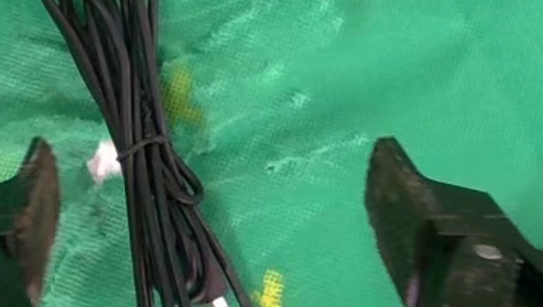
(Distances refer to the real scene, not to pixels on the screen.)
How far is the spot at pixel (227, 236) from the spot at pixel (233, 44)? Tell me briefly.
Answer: 6.4 cm or so.
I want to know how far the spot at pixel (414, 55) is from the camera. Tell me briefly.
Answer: Estimated at 24.3 cm.
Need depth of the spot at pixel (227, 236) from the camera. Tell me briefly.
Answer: About 22.6 cm.
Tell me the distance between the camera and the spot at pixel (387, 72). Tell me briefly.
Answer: 24.0 cm.
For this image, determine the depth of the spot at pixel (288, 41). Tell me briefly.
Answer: Approximately 22.8 cm.
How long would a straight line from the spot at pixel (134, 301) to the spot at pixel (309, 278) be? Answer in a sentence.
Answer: I get 6.1 cm.
